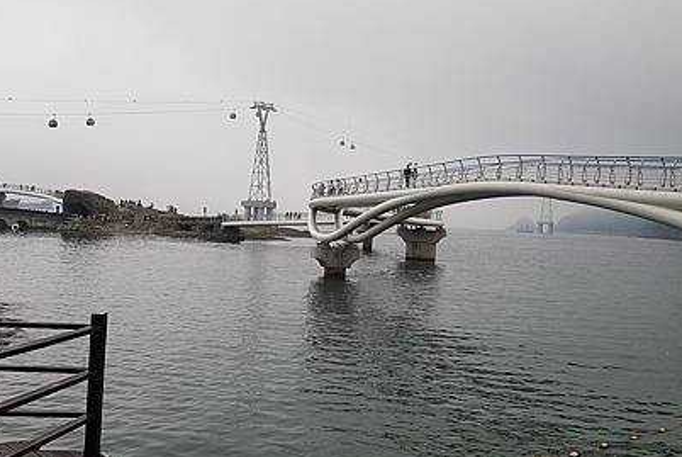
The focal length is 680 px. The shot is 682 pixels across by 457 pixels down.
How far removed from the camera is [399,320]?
3351 centimetres

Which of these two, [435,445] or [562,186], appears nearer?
[435,445]

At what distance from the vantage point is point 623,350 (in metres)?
25.7

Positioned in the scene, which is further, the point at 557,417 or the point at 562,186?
the point at 562,186

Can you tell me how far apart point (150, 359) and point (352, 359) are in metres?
6.42

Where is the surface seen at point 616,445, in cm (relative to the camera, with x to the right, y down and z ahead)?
(573, 452, 1359)

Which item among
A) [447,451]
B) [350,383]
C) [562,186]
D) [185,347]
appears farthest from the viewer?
[562,186]

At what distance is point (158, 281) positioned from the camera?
157 ft

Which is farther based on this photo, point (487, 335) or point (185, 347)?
point (487, 335)

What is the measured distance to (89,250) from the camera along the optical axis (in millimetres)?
78998

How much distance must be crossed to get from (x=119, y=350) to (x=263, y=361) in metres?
4.77

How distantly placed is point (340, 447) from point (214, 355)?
10113 millimetres

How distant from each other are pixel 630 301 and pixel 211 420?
39.1m

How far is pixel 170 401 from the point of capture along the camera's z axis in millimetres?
16106

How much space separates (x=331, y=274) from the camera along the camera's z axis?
187ft

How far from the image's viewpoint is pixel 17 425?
45.4 ft

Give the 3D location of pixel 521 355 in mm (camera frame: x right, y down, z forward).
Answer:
(6573, 4634, 24106)

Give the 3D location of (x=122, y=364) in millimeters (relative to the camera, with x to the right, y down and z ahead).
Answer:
(-6371, 4003, 20298)

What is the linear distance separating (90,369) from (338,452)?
768cm

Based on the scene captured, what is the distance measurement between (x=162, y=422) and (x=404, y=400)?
6.06 meters

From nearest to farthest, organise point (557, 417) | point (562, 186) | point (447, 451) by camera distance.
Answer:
point (447, 451) → point (557, 417) → point (562, 186)

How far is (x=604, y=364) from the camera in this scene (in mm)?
22785

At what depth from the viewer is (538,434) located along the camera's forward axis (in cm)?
1439
